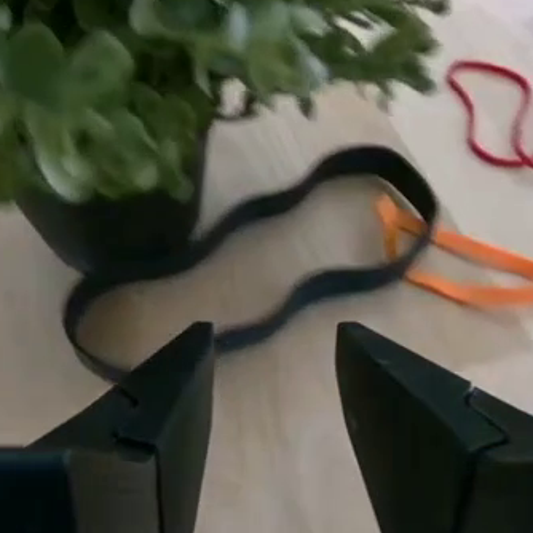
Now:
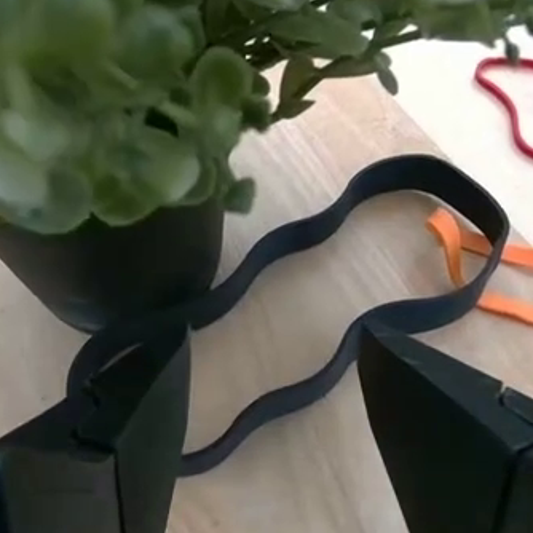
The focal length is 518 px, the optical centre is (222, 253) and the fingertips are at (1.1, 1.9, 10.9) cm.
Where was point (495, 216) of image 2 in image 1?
[431, 204]
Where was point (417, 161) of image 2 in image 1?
[374, 152]
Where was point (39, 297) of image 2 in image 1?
[46, 242]
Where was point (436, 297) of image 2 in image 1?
[371, 267]
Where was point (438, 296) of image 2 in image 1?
[373, 266]
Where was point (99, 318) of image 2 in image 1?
[94, 263]
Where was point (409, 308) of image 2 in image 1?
[350, 275]
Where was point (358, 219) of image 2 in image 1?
[319, 194]
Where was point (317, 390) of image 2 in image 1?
[265, 332]
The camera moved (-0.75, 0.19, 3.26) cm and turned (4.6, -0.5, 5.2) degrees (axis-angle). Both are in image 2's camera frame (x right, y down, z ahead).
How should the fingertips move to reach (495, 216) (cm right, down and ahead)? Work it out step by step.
In image 1: (431, 204)
Lens distortion: small
Without the rotation = (431, 204) rotated by (-4.6, 0.5, -5.2) degrees = (432, 227)
Shift in x = 432 − 495 = -63 px
Pixels from centre = 432 − 222 = 210 px
Depth = (focal length × move right − pixels from centre × move ahead) ÷ shift = (518 × (-0.75) − 210 × 3.26) ÷ (-63) = (-388.5 − 684.6) ÷ (-63) = -1073.1 ÷ (-63) = 17.0 cm
Right of the camera = (x − centre x) × depth ÷ focal length = (495 − 222) × 17.0 ÷ 518 = 9.0 cm
Down from the camera = (y − centre y) × depth ÷ focal length = (216 − 253) × 17.0 ÷ 518 = -1.2 cm
Offset = (right, down, depth) − fingertips = (9.0, -1.2, 17.0) − (1.1, 1.9, 10.9) = (7.9, -3.1, 6.1) cm
Between the fingers? no
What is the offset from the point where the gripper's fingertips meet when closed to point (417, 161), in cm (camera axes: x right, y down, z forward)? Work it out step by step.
In image 1: (374, 152)
Lens distortion: small
Without the rotation = (374, 152) rotated by (-4.6, 0.5, -5.2) degrees = (369, 181)
Shift in x = 369 − 417 = -48 px
Pixels from centre = 369 − 222 = 147 px
Depth = (focal length × move right − pixels from centre × move ahead) ÷ shift = (518 × (-0.75) − 147 × 3.26) ÷ (-48) = (-388.5 − 479.22) ÷ (-48) = -867.72 ÷ (-48) = 18.1 cm
Right of the camera = (x − centre x) × depth ÷ focal length = (417 − 222) × 18.1 ÷ 518 = 6.8 cm
Down from the camera = (y − centre y) × depth ÷ focal length = (161 − 253) × 18.1 ÷ 518 = -3.2 cm
Offset = (right, down, depth) − fingertips = (6.8, -3.2, 18.1) − (1.1, 1.9, 10.9) = (5.7, -5.1, 7.2) cm
Between the fingers? no
